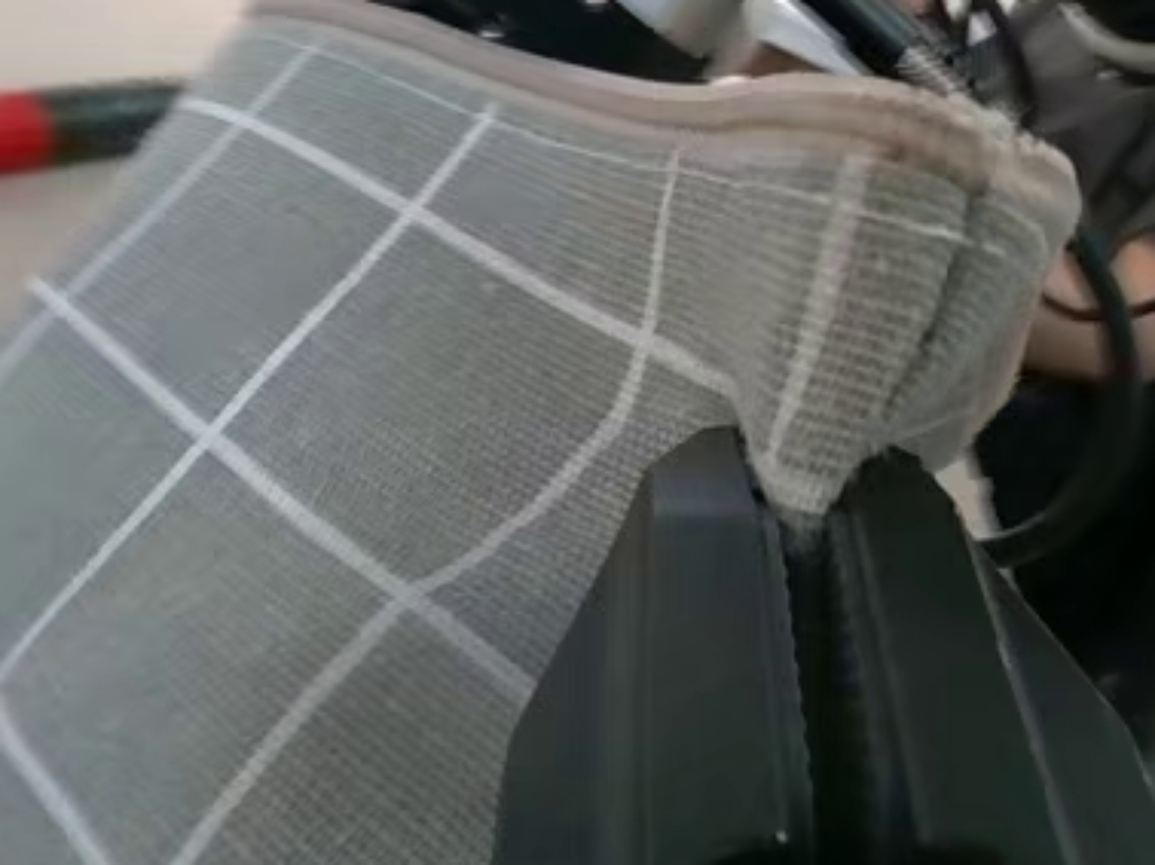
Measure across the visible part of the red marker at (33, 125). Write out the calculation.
Actual size ~ 2.1 cm
Edge pixels: (29, 88), (38, 170)
Size in the image = sqrt((38 - 29)**2 + (170 - 88)**2) = 82 px
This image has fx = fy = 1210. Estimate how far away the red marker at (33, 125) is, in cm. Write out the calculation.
Depth = focal length * actual size / size in the image = 1210 * 2.1 / 82 = 31.0 cm
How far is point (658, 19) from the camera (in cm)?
17.4
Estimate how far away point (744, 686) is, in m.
0.063
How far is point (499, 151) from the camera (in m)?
0.142
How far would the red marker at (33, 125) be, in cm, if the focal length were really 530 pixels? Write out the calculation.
Depth = focal length * actual size / size in the image = 530 * 2.1 / 82 = 13.6 cm
